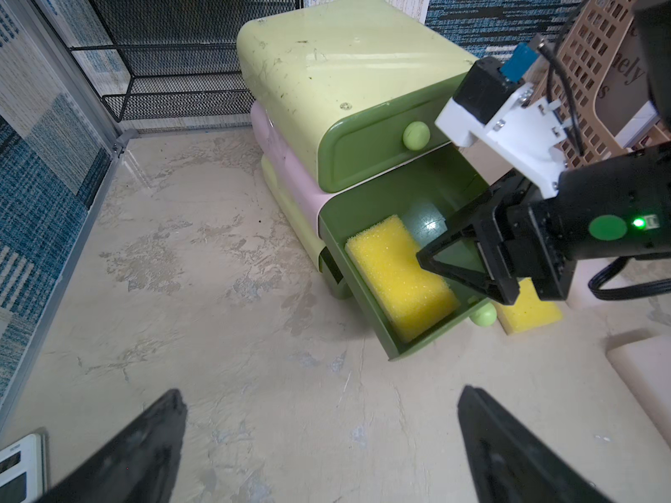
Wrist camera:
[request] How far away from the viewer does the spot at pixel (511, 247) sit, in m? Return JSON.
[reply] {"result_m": 0.187}
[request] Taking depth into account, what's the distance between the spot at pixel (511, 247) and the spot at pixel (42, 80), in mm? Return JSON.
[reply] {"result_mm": 668}
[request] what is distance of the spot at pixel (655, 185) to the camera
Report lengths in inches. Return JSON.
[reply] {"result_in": 5.8}
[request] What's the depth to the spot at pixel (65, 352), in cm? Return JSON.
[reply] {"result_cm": 33.7}
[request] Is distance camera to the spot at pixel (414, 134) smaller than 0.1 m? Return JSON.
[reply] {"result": false}
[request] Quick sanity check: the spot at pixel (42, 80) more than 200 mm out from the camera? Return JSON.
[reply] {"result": true}
